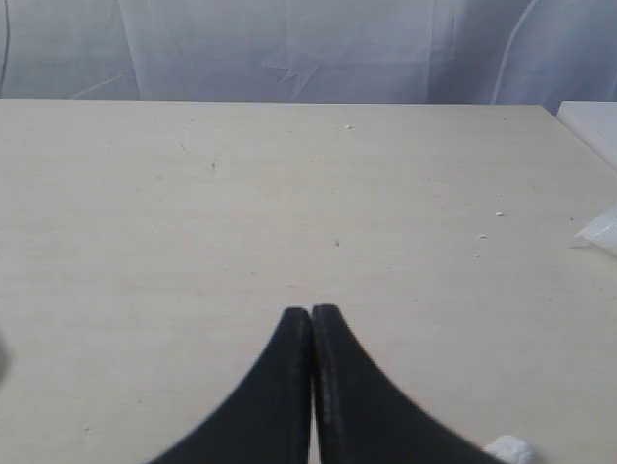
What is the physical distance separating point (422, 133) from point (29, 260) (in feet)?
1.449

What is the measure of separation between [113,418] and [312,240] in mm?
203

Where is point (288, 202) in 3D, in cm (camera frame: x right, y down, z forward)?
(-1.9, -2.9, 46.5)

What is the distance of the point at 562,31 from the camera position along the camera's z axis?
2.409 feet

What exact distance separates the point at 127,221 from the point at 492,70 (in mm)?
623

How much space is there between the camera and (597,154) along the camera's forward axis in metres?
0.559

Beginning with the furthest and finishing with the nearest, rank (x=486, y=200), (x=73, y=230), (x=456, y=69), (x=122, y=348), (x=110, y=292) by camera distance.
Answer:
(x=456, y=69), (x=486, y=200), (x=73, y=230), (x=110, y=292), (x=122, y=348)

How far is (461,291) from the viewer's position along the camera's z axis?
37.4cm

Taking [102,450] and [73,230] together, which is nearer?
[102,450]

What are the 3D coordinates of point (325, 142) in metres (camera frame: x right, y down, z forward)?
(0.020, -0.106, 0.567)

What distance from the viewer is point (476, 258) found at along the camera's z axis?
405 millimetres

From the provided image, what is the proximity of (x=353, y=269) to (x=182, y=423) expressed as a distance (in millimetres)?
172

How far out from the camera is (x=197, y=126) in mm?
592

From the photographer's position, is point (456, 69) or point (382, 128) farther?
point (456, 69)

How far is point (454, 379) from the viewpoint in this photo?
311 millimetres

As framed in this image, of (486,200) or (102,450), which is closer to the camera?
(102,450)

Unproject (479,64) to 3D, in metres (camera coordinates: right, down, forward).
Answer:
(0.273, -0.268, 0.765)

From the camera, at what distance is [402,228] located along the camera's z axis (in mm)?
436

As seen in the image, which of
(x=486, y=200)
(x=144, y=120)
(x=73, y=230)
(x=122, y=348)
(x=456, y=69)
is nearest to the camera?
(x=122, y=348)

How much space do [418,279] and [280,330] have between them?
29.4cm

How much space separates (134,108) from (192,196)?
23.8cm

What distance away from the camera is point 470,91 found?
793mm

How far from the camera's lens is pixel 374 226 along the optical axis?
436mm
